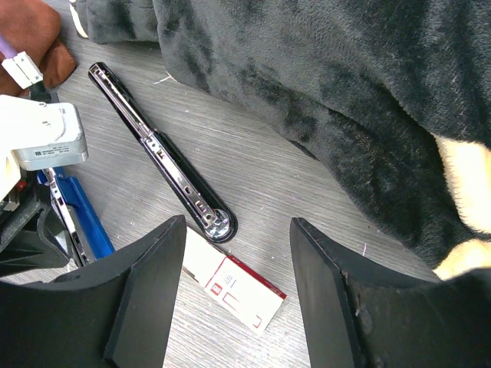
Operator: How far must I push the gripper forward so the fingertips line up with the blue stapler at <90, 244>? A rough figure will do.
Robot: Approx. 9 centimetres.
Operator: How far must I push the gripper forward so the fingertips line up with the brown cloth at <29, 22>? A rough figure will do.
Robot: Approx. 34 centimetres.
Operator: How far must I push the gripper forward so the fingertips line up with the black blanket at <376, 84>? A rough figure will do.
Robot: Approx. 6 centimetres.
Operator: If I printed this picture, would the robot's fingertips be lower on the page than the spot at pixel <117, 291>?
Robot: No.
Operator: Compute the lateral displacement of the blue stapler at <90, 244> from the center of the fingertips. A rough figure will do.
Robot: Left 17 centimetres.
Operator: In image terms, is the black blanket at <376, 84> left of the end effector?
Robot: No.
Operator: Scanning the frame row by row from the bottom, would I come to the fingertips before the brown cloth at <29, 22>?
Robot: Yes.
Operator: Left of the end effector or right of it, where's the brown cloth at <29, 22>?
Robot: Left.
